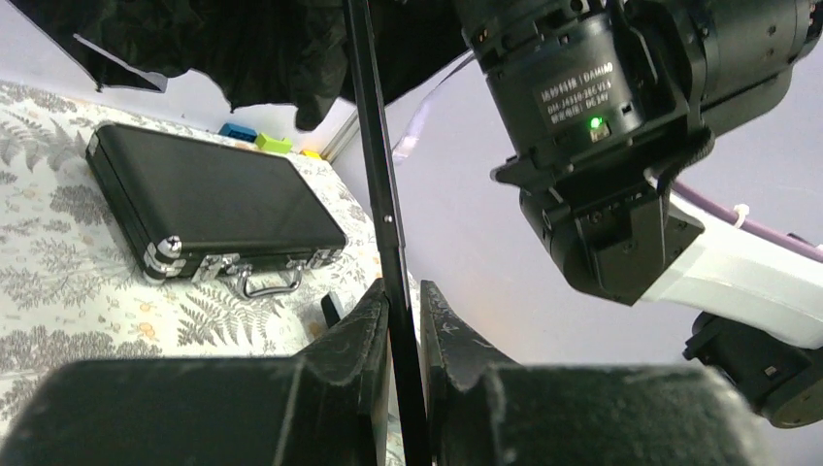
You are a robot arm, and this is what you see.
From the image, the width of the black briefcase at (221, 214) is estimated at 30.6 centimetres.
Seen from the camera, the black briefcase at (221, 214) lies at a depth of 49.9 centimetres.
